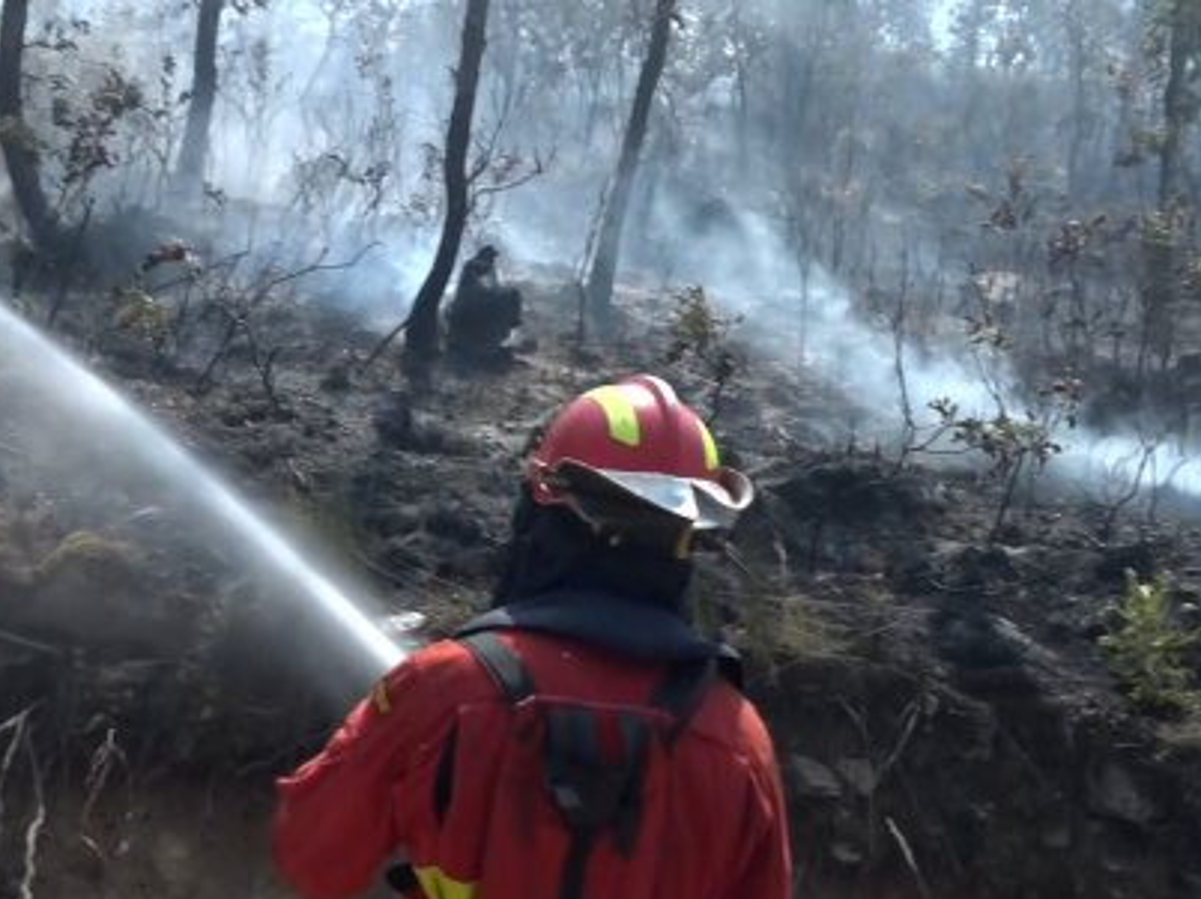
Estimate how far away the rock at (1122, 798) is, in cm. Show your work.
Endpoints: (1089, 805), (1155, 805)
Physical size ≈ 21.6 cm
Size in the image = 1155 - 1089 = 66 px
Focal length ≈ 1590 px
Depth = focal length * physical size / size in the image = 1590 * 21.6 / 66 = 520.4 cm
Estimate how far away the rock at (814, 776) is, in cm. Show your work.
Endpoints: (783, 768), (844, 788)
Physical size ≈ 20.6 cm
Size in the image = sqrt((844 - 783)^2 + (788 - 768)^2) = 64 px
Depth = focal length * physical size / size in the image = 1590 * 20.6 / 64 = 511.8 cm
